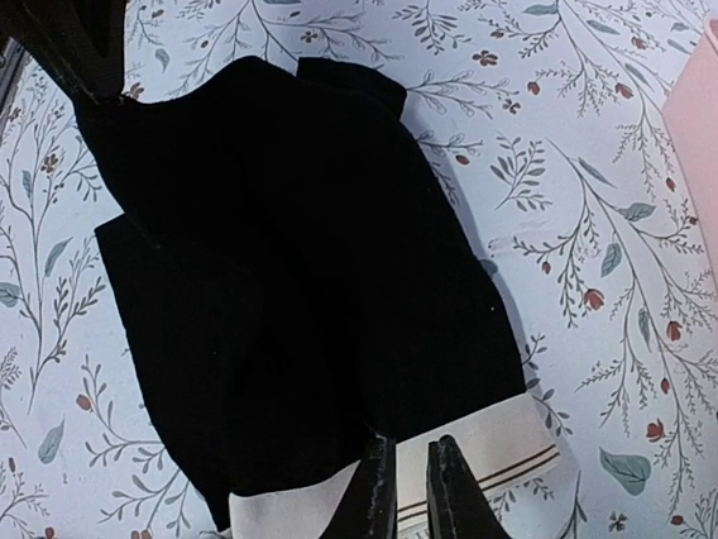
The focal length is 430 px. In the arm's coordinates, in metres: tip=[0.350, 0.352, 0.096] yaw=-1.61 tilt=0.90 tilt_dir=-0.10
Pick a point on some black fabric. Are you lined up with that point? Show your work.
Black fabric: pixel (352, 316)
Going straight down, the gripper lands at: (399, 443)
Error right in the image ≈ -0.019 m
Error up in the image ≈ 0.053 m
Image right, in the arm's axes = (cos(yaw), sin(yaw)) = (cos(-1.61), sin(-1.61)) = (-0.039, -0.999)
Image up, in the arm's axes = (-sin(yaw), cos(yaw)) = (0.999, -0.039)
Move = error right × image right + error up × image up = -0.019 × (-0.039, -0.999) + 0.053 × (0.999, -0.039) = (0.054, 0.017) m
Target = tip + move = (0.350, 0.352) + (0.054, 0.017) = (0.404, 0.369) m
Distance to move = √(0.054² + 0.017²) = 0.057 m
Lined up (within 0.02 m)? 0.057 ≥ 0.02, so no
